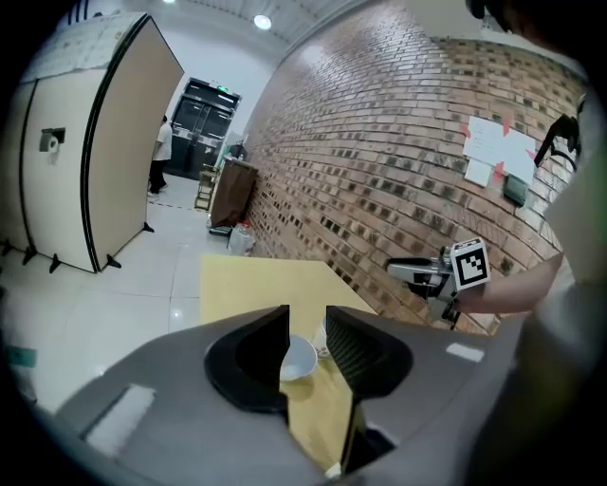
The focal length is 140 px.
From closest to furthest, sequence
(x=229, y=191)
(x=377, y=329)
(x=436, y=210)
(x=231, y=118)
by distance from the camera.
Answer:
(x=377, y=329), (x=436, y=210), (x=229, y=191), (x=231, y=118)

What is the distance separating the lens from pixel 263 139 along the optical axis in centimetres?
203.8

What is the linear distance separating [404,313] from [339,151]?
0.934 m

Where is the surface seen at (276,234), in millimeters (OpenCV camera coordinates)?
(-255, -28, 1250)

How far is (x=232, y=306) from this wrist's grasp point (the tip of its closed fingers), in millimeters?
303

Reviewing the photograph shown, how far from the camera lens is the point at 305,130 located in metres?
1.129

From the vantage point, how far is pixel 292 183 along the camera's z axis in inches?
45.73

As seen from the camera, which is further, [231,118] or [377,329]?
[231,118]

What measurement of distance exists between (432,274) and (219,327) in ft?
1.000

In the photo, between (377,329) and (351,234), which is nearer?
(377,329)

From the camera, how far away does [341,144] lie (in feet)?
2.631

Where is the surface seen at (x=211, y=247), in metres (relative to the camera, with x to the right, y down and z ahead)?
(-1.167, 0.115, 1.588)

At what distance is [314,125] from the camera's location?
1044 millimetres

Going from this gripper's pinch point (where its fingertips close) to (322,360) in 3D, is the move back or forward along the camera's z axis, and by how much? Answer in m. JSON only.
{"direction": "forward", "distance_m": 0.167}

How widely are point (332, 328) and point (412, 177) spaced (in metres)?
0.669

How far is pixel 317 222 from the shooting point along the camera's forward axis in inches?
35.07

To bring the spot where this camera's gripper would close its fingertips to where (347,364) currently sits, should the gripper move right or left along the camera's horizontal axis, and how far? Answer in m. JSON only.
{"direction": "right", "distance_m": 0.018}

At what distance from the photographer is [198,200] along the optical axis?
2345mm

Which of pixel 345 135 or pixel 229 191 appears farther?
pixel 229 191

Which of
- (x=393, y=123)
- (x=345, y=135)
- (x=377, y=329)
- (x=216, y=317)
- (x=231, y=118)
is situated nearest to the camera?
(x=377, y=329)

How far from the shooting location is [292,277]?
54.2cm

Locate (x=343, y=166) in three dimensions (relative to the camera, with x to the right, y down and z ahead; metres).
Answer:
(0.225, -0.420, 0.776)

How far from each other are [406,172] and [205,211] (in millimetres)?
2958

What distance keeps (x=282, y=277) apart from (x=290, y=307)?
13.5 cm

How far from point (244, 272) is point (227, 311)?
0.536 feet

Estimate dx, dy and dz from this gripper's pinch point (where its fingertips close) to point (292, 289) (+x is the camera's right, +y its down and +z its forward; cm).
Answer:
(-5.2, 12.4, 37.1)

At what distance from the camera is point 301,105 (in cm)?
128.4
